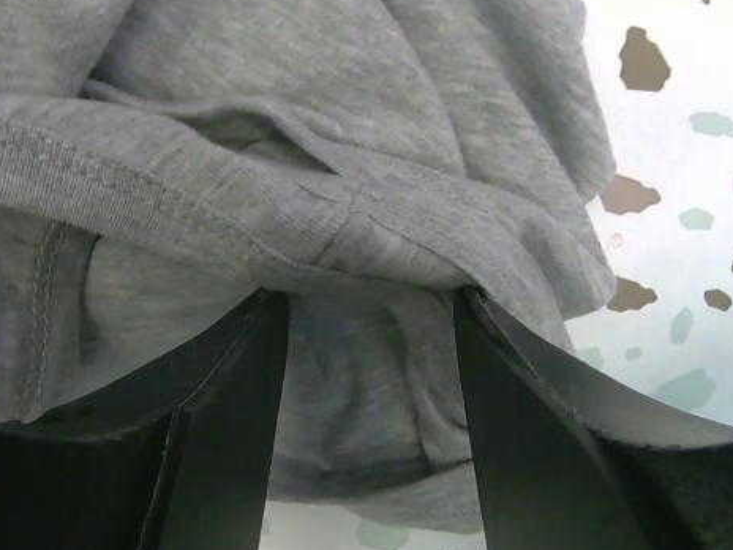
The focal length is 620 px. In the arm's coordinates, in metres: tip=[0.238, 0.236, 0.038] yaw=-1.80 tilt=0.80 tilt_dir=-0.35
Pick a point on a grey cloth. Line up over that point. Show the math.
Grey cloth: at (174, 75)
Going straight down, the gripper lands at: (368, 300)
Offset right in the image ≈ -0.043 m
Offset up in the image ≈ 0.053 m
Image right, in the arm's axes = (cos(yaw), sin(yaw)) = (cos(-1.80), sin(-1.80)) = (-0.227, -0.974)
Image up, in the arm's axes = (-sin(yaw), cos(yaw)) = (0.974, -0.227)
Move = offset right × image right + offset up × image up = -0.043 × (-0.227, -0.974) + 0.053 × (0.974, -0.227) = (0.061, 0.030) m
Goal = tip + move = (0.238, 0.236) + (0.061, 0.030) = (0.299, 0.266) m
Length of the move = √(0.061² + 0.030²) = 0.068 m
Lined up before moving (within 0.02 m)? 0.068 ≥ 0.02, so no
